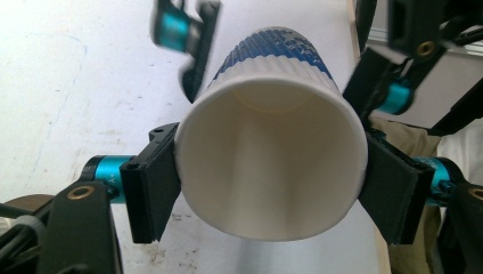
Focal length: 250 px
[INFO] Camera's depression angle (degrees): 66°
